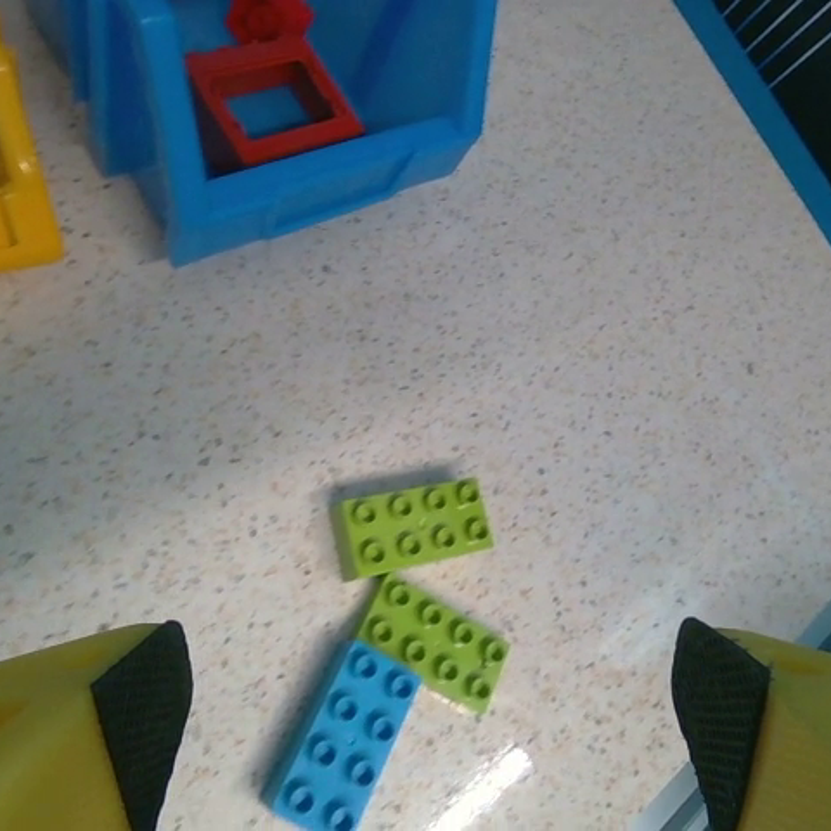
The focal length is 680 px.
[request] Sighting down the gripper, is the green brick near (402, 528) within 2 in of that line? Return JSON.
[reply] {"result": false}
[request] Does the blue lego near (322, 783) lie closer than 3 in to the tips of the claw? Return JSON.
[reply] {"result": false}
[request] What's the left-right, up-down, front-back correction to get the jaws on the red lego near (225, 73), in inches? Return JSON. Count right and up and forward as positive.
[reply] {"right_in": -3.7, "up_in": 2.9, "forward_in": 10.5}
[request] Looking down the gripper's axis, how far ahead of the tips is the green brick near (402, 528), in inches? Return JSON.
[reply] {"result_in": 6.2}
